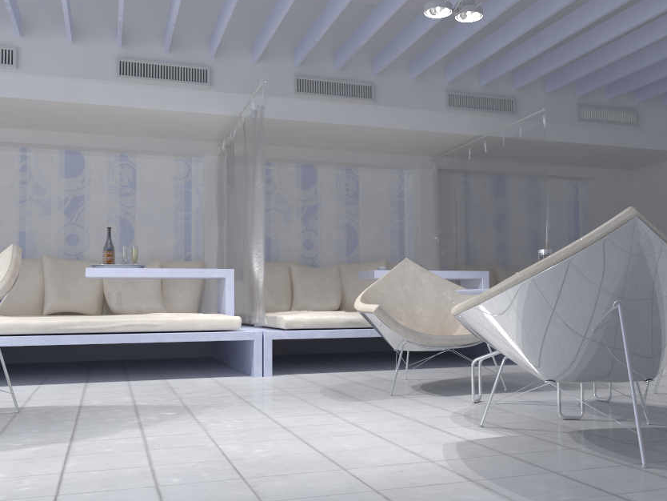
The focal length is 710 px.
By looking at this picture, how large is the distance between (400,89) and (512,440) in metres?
4.35

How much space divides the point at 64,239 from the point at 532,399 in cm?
462

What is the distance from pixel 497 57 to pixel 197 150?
2.93 metres

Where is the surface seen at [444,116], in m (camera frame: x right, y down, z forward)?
(0.99, -1.20, 6.35)

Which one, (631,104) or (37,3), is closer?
(37,3)

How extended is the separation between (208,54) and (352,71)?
1.22 m

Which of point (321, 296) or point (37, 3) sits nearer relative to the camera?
point (37, 3)

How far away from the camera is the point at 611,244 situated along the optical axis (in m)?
2.09

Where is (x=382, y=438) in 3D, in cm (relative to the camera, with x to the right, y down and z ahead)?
(17, 66, 248)

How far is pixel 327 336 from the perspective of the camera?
4.81 meters

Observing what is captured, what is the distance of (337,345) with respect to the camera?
6.94 metres

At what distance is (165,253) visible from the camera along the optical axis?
6.71 m

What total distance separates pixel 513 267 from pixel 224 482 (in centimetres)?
439

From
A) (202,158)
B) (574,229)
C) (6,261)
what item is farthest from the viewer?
(574,229)

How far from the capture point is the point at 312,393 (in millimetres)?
3783

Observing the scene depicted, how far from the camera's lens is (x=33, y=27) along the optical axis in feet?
17.6

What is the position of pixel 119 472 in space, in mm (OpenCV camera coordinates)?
(-611, 634, 2037)

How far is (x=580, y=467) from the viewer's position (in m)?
2.00

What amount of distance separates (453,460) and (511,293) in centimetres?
55

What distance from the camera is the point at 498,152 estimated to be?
6.13m

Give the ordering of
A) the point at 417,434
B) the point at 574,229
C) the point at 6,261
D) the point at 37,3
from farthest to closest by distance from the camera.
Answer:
1. the point at 574,229
2. the point at 37,3
3. the point at 6,261
4. the point at 417,434

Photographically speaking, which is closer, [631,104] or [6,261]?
[6,261]

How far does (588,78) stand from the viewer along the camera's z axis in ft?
21.8
